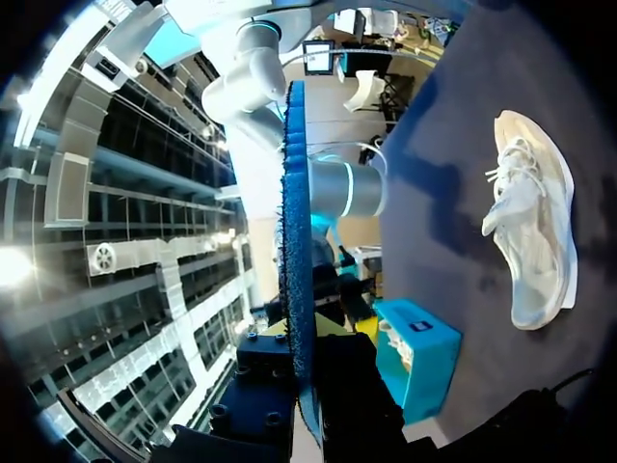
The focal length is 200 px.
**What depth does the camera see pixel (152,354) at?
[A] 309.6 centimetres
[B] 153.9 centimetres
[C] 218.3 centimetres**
A

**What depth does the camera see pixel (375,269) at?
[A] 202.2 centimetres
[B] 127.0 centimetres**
A

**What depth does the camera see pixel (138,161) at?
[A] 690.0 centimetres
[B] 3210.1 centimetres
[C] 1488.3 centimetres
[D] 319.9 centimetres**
D

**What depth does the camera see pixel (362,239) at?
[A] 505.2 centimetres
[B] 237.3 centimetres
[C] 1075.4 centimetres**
B

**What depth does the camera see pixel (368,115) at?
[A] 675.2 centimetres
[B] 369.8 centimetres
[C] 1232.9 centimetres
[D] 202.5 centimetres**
D

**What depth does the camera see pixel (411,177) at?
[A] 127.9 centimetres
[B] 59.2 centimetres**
B

